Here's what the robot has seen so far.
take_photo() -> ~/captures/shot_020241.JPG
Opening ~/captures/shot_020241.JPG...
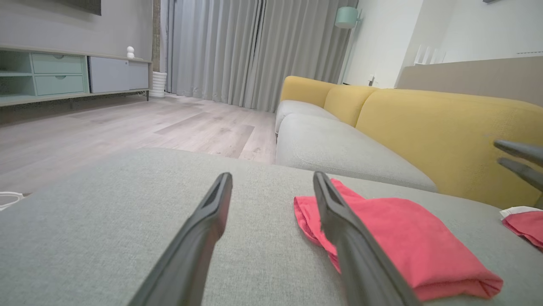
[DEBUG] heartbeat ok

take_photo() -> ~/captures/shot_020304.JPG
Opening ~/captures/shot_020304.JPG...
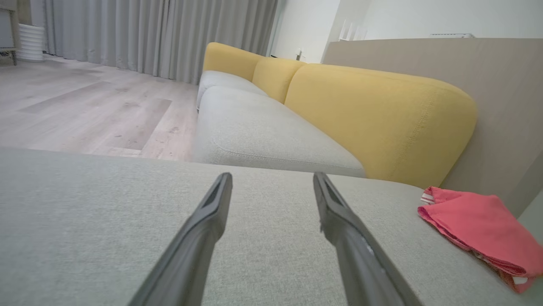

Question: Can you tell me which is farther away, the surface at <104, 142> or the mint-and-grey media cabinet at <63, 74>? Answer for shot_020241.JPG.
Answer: mint-and-grey media cabinet at <63, 74>

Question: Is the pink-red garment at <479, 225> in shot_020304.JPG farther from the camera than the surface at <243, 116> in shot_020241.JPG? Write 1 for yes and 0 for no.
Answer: 0

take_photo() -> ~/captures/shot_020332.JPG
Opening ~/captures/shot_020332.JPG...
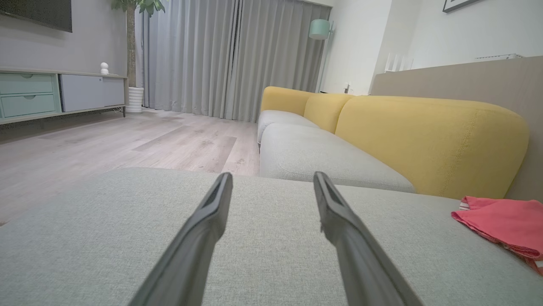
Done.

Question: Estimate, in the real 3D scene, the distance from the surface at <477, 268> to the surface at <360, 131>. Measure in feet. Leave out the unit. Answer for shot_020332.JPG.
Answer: 3.7

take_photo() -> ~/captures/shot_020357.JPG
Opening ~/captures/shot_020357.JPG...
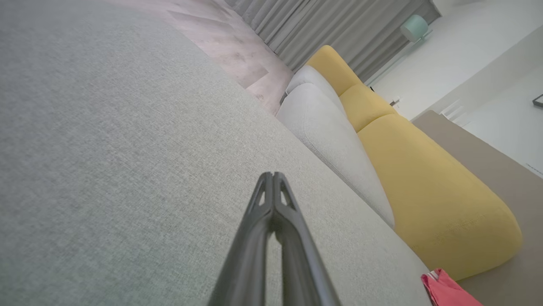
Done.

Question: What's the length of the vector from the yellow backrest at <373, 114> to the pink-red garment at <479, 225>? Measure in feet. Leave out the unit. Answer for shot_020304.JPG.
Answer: 1.8

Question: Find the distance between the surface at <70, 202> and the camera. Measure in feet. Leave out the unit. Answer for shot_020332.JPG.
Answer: 1.0

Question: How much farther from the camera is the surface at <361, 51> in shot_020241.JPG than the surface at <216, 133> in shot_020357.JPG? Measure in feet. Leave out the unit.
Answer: 8.0

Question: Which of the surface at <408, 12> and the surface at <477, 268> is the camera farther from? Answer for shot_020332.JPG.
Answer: surface at <408, 12>

